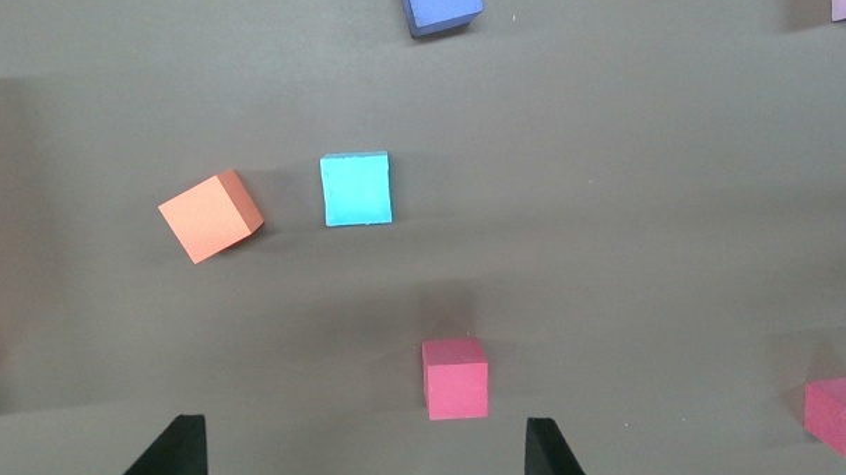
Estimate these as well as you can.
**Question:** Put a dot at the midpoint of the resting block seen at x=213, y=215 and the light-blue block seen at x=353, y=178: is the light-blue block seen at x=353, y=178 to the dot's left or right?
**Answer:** Right.

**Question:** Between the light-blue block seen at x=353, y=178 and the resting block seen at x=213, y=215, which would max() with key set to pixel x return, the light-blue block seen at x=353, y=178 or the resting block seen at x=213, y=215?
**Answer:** The light-blue block.

